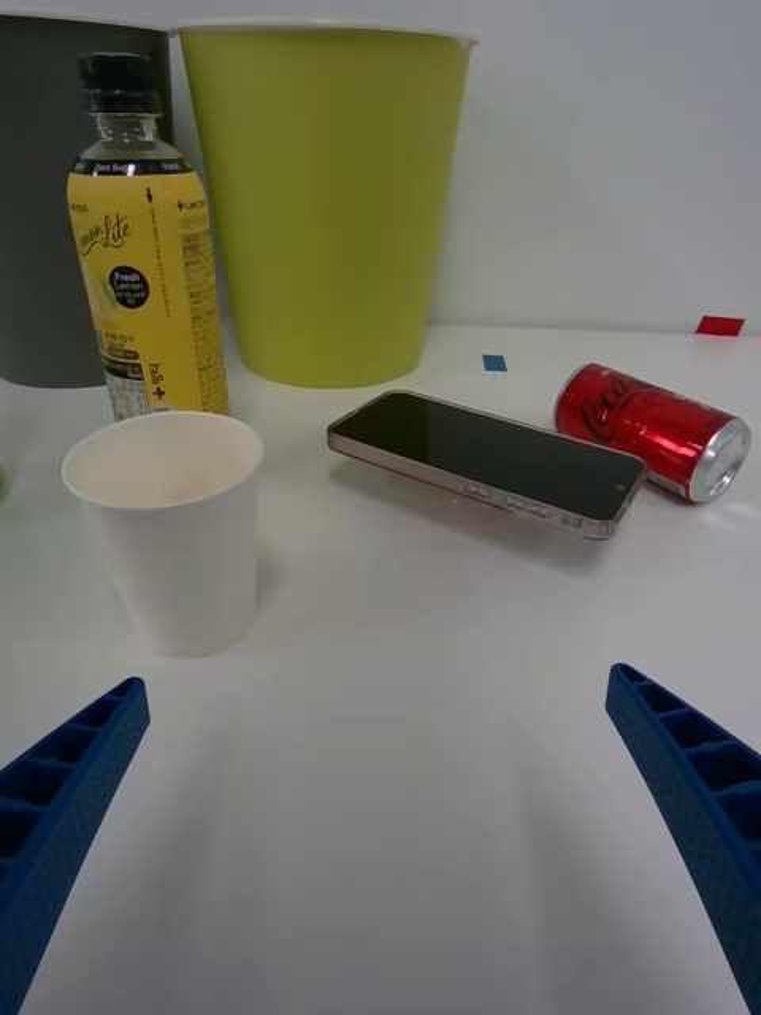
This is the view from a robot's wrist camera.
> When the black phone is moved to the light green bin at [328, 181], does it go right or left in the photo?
Left.
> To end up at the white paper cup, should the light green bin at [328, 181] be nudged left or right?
Left.
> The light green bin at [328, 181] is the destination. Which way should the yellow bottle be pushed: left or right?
Right.
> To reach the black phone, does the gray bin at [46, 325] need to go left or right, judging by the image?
Right.
